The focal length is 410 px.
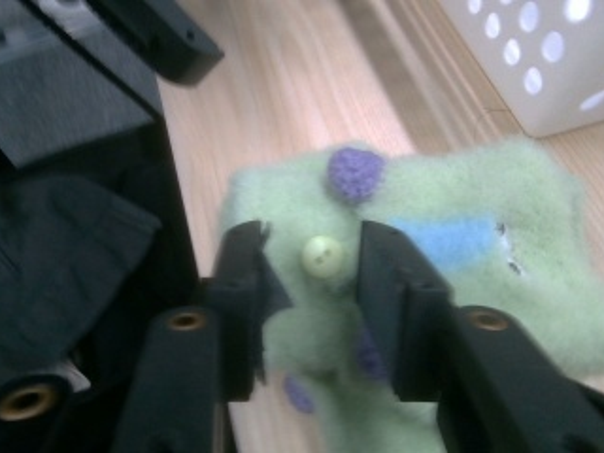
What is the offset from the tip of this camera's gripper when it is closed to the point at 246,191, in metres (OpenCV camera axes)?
(-0.015, -0.015, -0.008)

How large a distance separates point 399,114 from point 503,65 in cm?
4.2

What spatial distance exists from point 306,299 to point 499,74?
13.6cm

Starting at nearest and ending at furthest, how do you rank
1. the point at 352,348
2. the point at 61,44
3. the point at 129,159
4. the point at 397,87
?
1. the point at 352,348
2. the point at 397,87
3. the point at 129,159
4. the point at 61,44

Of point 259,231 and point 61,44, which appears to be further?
point 61,44

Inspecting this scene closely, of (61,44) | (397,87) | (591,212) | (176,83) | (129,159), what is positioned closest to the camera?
(176,83)

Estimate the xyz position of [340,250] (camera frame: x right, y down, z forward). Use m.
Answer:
(0.008, 0.005, 0.093)

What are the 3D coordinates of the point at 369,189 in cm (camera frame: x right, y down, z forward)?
(1.5, -0.8, 9.5)

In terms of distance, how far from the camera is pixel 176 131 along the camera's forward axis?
0.179 metres

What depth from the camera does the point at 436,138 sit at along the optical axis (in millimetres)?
172

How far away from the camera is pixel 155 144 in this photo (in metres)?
0.350

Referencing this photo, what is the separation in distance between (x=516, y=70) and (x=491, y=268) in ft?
0.348

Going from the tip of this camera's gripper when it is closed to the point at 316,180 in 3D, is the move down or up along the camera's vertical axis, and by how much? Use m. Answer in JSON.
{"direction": "up", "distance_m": 0.018}

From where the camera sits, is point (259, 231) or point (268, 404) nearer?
point (259, 231)

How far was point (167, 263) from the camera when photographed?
235 mm

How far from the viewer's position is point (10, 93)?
96.4 centimetres

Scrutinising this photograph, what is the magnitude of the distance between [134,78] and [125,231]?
0.850m

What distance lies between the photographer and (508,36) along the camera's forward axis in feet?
0.519

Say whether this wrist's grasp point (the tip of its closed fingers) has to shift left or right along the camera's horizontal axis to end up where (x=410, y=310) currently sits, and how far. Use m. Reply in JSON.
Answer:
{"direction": "right", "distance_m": 0.017}

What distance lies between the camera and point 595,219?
6.12 inches

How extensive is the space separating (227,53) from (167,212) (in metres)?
0.101

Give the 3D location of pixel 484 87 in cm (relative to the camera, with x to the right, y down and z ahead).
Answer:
(7.8, -6.0, 18.1)

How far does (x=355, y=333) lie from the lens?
0.299ft

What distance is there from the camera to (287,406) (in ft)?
0.438

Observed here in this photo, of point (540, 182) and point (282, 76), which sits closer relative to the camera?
point (540, 182)

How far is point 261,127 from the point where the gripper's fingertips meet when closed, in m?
0.084
